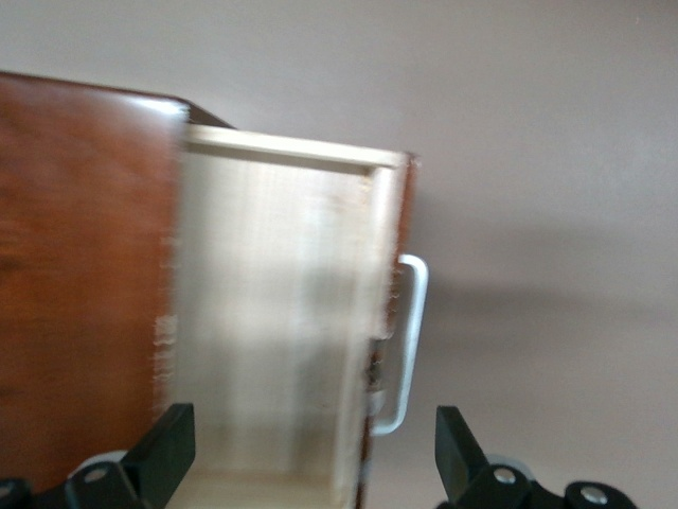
Q: Between pixel (332, 225) and pixel (476, 328), which is at greater depth?
A: My answer is pixel (476, 328).
Q: I'd like the distance from the camera to the tray at (277, 317).
A: The camera is 14.8 in from the tray at (277, 317).
Q: How far is it from the tray at (277, 317) over to pixel (245, 95)?
A: Best guess: 9.8 in.
Q: Please give distance of pixel (224, 175) from pixel (476, 328).
A: I'd say 14.0 in.
Q: Which one is deeper in the image, pixel (61, 225) or pixel (224, 175)?
A: Pixel (224, 175) is the farther one.
Q: Estimate depth: pixel (245, 95).
A: 17.7 in, roughly.
Q: How far back from the lens is pixel (439, 80)?
A: Around 18.0 in.
Q: Please give distance of pixel (61, 225) from pixel (439, 80).
A: The distance is about 15.4 in.
